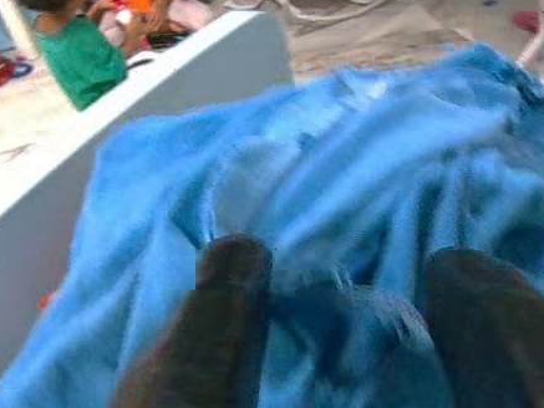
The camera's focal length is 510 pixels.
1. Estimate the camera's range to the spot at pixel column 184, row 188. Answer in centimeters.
It's about 14.8 cm away.
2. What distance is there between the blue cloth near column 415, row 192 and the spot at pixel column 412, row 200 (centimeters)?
They're about 0.3 cm apart.
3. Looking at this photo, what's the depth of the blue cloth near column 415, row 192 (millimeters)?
The camera is 149 mm from the blue cloth near column 415, row 192.
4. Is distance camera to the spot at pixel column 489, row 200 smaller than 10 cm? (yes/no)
No
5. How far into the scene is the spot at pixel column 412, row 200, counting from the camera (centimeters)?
I'd say 14.7 cm.
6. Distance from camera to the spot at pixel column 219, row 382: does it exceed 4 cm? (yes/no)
Yes
